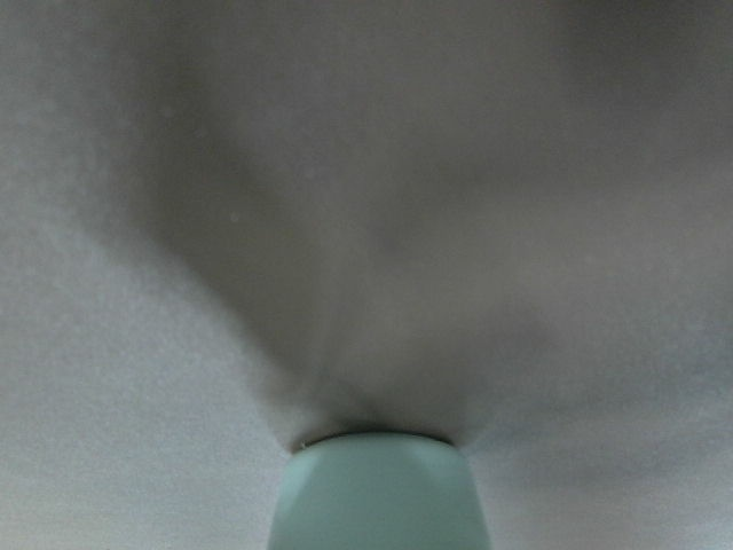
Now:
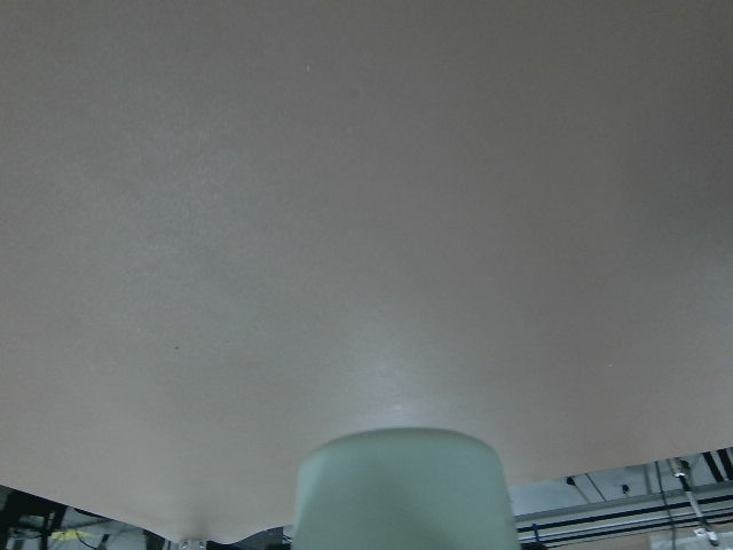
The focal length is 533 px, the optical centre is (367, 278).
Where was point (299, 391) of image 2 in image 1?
out of view
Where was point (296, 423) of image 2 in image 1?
out of view
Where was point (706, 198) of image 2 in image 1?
out of view
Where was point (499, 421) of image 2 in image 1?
out of view
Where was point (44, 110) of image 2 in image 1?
out of view
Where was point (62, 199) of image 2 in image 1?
out of view
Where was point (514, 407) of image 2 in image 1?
out of view
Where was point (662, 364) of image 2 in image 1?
out of view
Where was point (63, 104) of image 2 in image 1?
out of view
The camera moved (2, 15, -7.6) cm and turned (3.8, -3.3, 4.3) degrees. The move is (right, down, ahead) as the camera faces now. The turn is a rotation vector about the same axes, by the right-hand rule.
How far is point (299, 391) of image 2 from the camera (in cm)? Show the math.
In image 1: out of view, so can't triangulate
Depth by eye ~ 47.3 cm
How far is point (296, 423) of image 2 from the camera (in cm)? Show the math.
In image 1: out of view, so can't triangulate
Depth by eye ~ 52.7 cm
